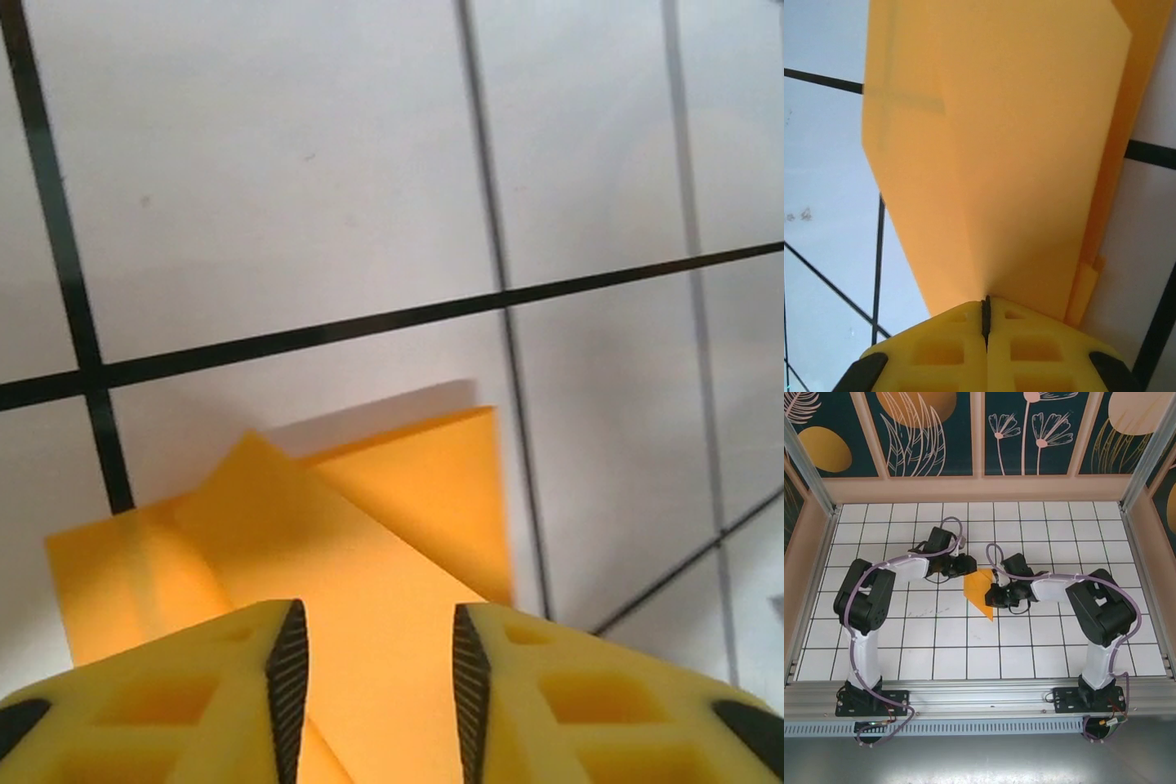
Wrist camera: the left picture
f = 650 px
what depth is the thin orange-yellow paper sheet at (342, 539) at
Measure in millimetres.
I'd estimate 125 mm.
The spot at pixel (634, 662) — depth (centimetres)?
7.2 cm, roughly.
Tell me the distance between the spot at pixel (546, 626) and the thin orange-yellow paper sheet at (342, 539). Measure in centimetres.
Estimated: 5.2 cm.
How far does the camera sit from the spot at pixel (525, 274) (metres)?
It's roughly 0.168 m from the lens.
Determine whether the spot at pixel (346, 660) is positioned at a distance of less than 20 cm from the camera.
Yes.
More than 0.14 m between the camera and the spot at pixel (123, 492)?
No.
